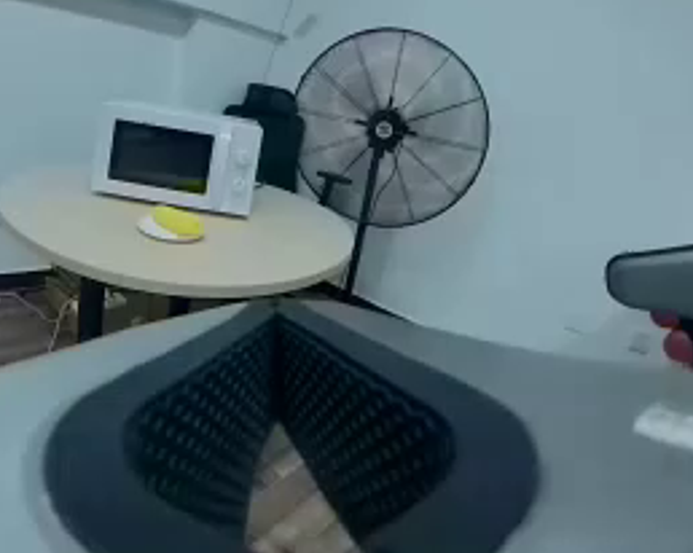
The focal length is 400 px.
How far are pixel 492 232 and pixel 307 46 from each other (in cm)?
146.7

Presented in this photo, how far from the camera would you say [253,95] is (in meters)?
2.016

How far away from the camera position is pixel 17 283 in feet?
5.175

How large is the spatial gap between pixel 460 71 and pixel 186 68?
4.379ft

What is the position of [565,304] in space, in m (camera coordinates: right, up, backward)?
(0.954, -0.168, -1.830)

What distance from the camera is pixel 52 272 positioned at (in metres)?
1.670

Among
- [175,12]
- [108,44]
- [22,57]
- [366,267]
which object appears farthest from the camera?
[366,267]

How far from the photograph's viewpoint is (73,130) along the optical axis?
1488 mm

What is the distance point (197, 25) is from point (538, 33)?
1.665m

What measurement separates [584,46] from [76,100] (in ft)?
7.476

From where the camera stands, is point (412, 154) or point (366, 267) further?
point (366, 267)

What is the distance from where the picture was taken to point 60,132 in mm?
1444

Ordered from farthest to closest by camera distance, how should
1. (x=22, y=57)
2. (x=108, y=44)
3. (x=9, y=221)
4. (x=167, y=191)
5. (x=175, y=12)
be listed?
(x=175, y=12) > (x=108, y=44) > (x=22, y=57) > (x=167, y=191) > (x=9, y=221)

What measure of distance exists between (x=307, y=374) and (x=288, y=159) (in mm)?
2277

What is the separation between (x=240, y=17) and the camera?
70.12 inches

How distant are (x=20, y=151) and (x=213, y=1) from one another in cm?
120.2

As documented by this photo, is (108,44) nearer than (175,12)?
Yes

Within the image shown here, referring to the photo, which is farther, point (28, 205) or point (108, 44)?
point (108, 44)

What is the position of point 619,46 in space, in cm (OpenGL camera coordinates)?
(119.6, 83.2, -141.4)

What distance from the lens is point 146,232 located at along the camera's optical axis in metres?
0.819

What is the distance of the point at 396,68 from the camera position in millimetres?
1418

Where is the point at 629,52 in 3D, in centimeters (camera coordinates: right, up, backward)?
(123.2, 79.9, -140.2)

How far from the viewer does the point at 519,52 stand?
161.6 centimetres
